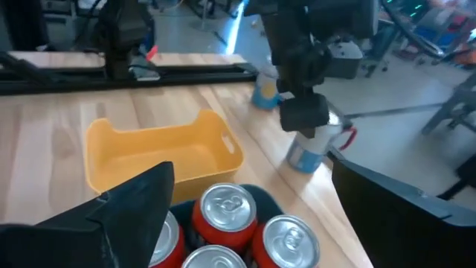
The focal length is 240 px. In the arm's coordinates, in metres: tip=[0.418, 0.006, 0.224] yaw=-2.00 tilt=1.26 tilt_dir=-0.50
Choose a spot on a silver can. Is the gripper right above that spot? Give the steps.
Silver can: pixel (213, 256)
Going straight down, the gripper lands: below the picture
Gap right in the picture ≈ -0.005 m
Gap up in the picture ≈ 0.014 m
Picture right, in the arm's axes = (cos(yaw), sin(yaw)) = (cos(-2.00), sin(-2.00)) = (-0.416, -0.909)
Picture up, in the arm's axes = (-sin(yaw), cos(yaw)) = (0.909, -0.416)
Move = gap right * picture right + gap up * picture up = -0.005 * (-0.416, -0.909) + 0.014 * (0.909, -0.416) = (0.015, -0.001) m
Goal = tip + move = (0.418, 0.006) + (0.015, -0.001) = (0.433, 0.005) m
Distance to move = sqrt(0.015^2 + (-0.001)^2) = 0.015 m
Lined up (within 0.02 m)? 0.015 < 0.02, so yes
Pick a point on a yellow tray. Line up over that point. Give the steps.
Yellow tray: pixel (198, 145)
Going straight down, the gripper lands: below the picture
Gap right in the picture ≈ -0.037 m
Gap up in the picture ≈ 0.258 m
Picture right, in the arm's axes = (cos(yaw), sin(yaw)) = (cos(-2.00), sin(-2.00)) = (-0.416, -0.909)
Picture up, in the arm's axes = (-sin(yaw), cos(yaw)) = (0.909, -0.416)
Move = gap right * picture right + gap up * picture up = -0.037 * (-0.416, -0.909) + 0.258 * (0.909, -0.416) = (0.250, -0.074) m
Goal = tip + move = (0.418, 0.006) + (0.250, -0.074) = (0.668, -0.068) m
Distance to move = sqrt(0.250^2 + (-0.074)^2) = 0.261 m
Lined up before the move (within 0.02 m)? 0.261 >= 0.02, so no
